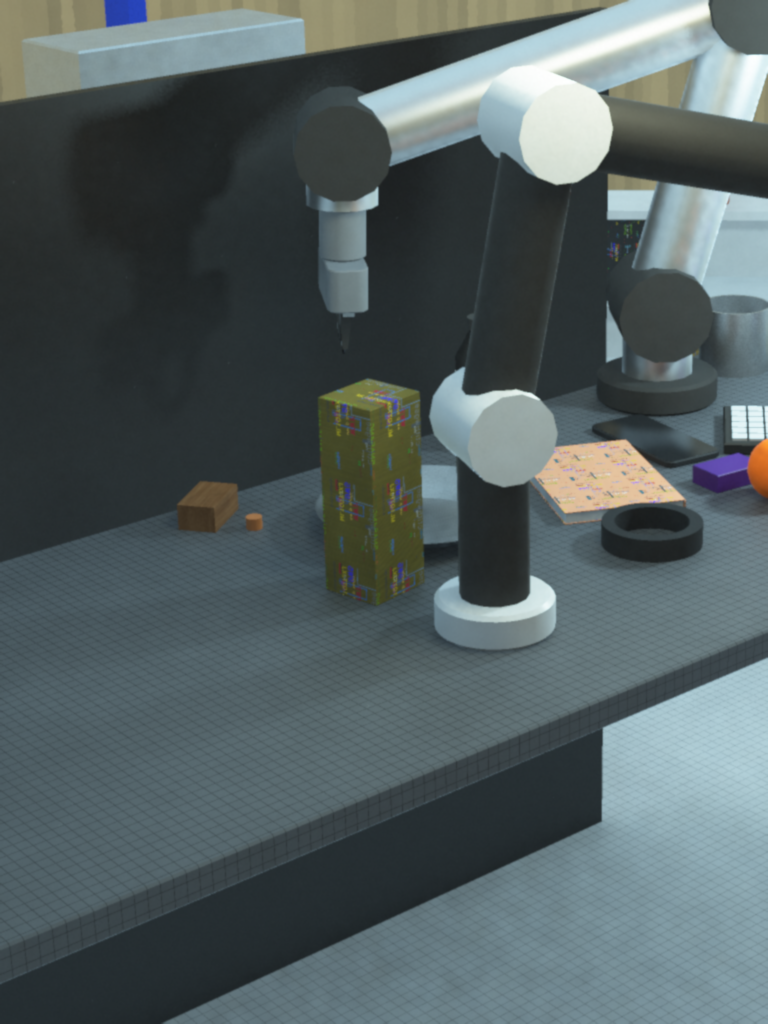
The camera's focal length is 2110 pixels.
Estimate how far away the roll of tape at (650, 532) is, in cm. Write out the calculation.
Real size ≈ 10.0 cm
Edges: (601, 532), (702, 532)
Apparent size = 702 − 601 = 101 px
Distance = focal length × real size ÷ apparent size = 2110 × 10.0 ÷ 101 = 208.9 cm
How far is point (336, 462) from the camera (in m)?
1.985
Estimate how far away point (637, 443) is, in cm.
238.1
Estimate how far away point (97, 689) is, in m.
1.861
